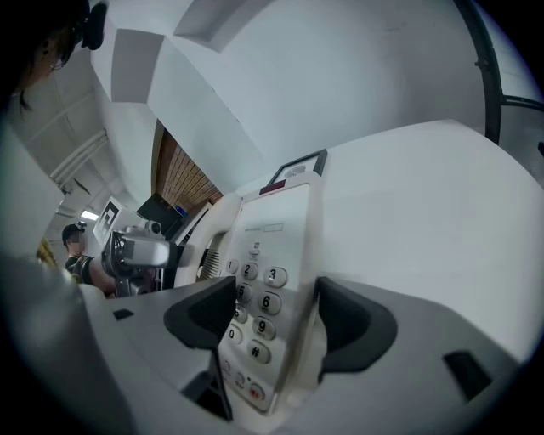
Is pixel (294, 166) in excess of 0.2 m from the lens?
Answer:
yep
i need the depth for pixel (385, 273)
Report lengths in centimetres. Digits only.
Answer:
8.8
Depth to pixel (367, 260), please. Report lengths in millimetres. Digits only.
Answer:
106
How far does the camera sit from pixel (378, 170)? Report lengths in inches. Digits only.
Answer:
6.7
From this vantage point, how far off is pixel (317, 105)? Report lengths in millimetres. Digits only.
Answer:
261
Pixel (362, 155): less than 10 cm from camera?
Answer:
nope
